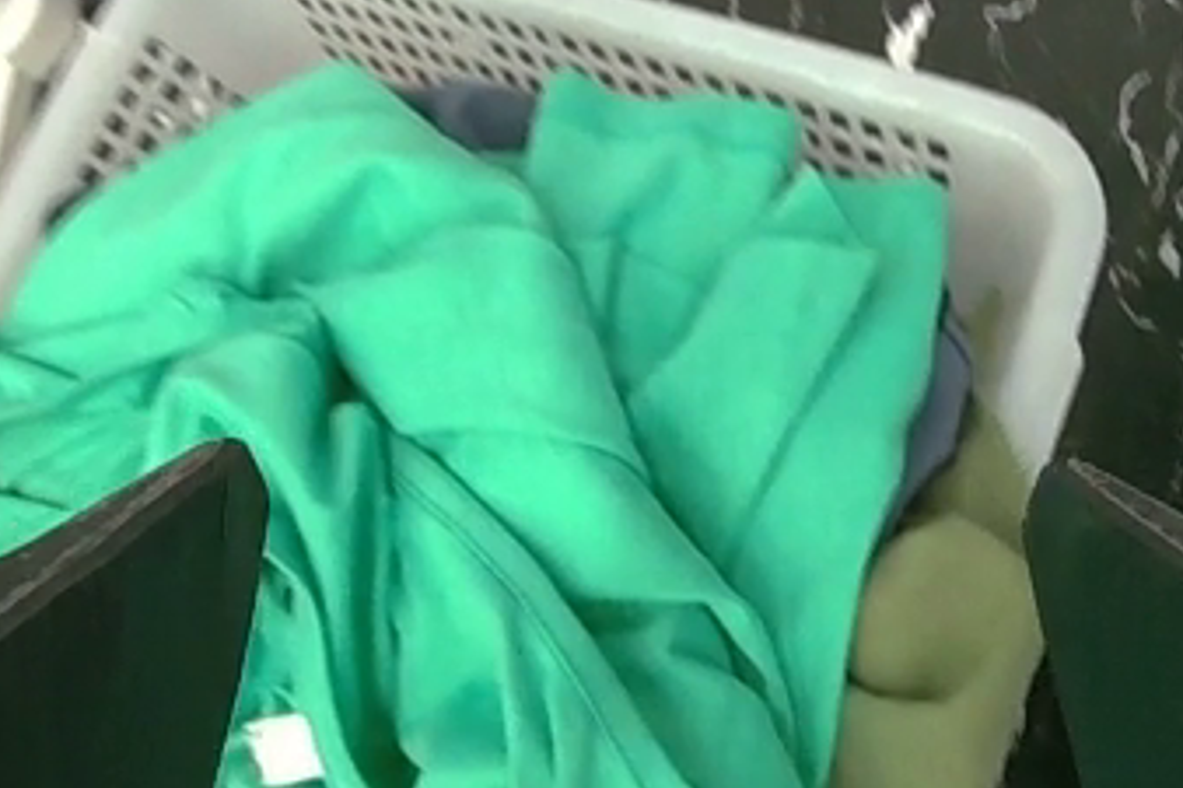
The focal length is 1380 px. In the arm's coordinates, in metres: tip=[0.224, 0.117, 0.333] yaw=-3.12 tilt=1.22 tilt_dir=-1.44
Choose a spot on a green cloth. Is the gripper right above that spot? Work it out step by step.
Green cloth: pixel (950, 639)
Spot straight below the gripper: (871, 656)
Error right in the image ≈ 0.017 m
Error up in the image ≈ 0.004 m
Image right, in the arm's axes = (cos(yaw), sin(yaw)) = (cos(-3.12), sin(-3.12)) = (-1.000, -0.022)
Image up, in the arm's axes = (-sin(yaw), cos(yaw)) = (0.022, -1.000)
Move = error right × image right + error up × image up = 0.017 × (-1.000, -0.022) + 0.004 × (0.022, -1.000) = (-0.017, -0.004) m
New position = tip + move = (0.224, 0.117) + (-0.017, -0.004) = (0.207, 0.113) m
Length of the move = √((-0.017)² + (-0.004)²) = 0.017 m
Lined up (within 0.02 m)? 0.017 < 0.02, so yes
